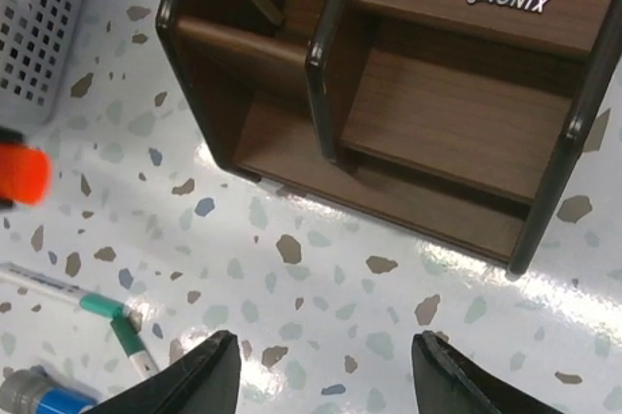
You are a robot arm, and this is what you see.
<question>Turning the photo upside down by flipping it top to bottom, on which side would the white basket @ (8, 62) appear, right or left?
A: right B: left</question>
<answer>B</answer>
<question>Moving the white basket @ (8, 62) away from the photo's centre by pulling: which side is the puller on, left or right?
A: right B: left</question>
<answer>B</answer>
